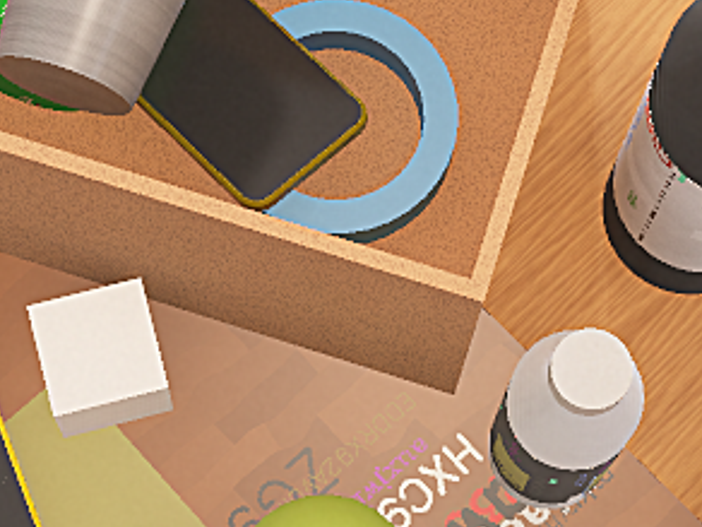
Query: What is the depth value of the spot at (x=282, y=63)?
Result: Approximately 107.4 centimetres.
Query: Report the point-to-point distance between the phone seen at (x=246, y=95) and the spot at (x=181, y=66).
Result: Estimated: 3.1 centimetres.
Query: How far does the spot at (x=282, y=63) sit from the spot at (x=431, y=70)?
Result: 6.6 centimetres or so.
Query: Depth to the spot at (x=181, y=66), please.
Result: That's 107.6 centimetres.
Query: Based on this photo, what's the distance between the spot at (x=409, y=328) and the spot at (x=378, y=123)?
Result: The distance is about 14.6 centimetres.
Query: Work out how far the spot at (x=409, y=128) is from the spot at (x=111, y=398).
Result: It comes to 18.4 centimetres.
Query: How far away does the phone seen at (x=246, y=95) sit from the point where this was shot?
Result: 106.8 centimetres from the camera.
